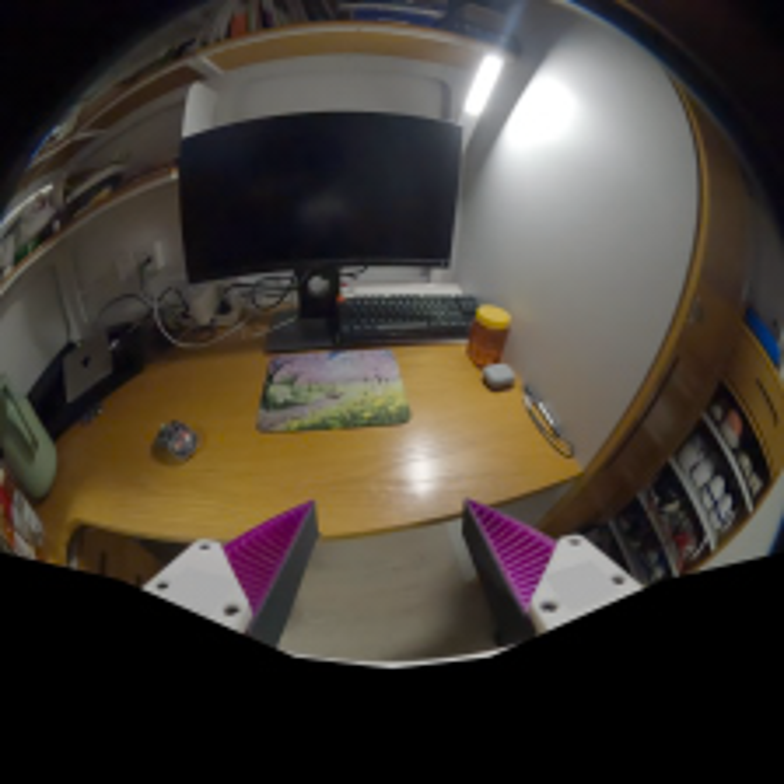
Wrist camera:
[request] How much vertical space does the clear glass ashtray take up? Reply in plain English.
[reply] Its top is 2.8 centimetres up.
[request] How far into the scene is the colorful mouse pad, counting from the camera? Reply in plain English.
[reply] Roughly 56.4 centimetres.
